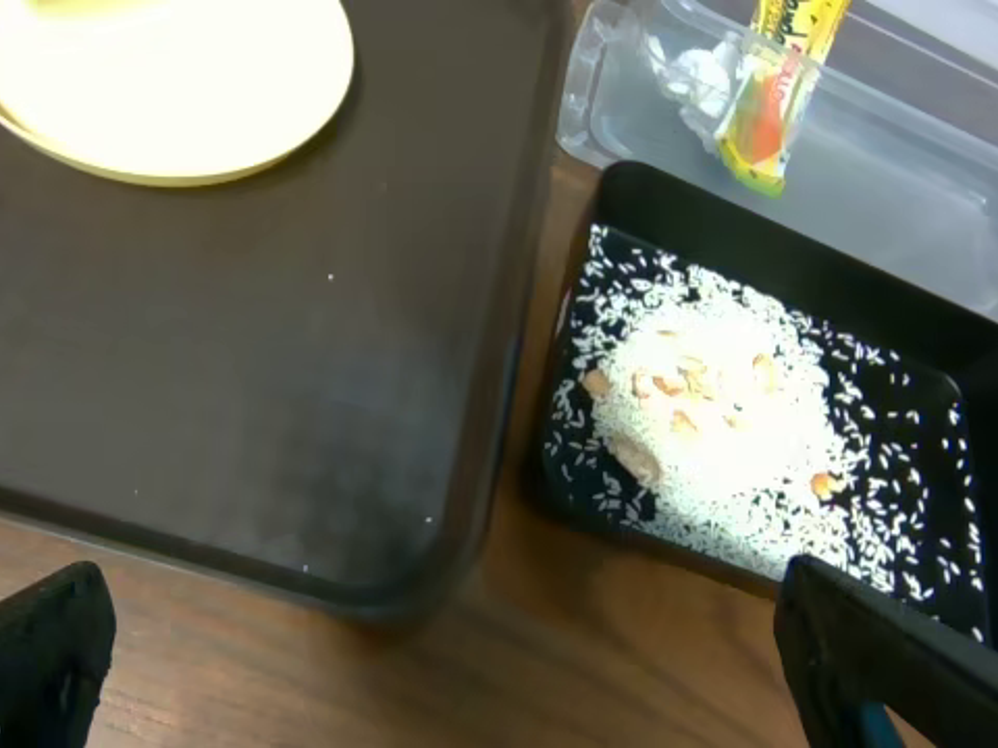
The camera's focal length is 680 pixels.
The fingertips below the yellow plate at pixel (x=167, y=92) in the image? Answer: yes
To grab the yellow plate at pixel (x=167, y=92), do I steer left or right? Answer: left
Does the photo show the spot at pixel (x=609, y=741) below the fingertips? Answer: yes
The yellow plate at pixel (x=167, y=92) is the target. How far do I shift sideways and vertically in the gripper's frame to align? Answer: left by 130mm, then up by 59mm
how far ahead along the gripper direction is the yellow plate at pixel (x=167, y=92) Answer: 280mm
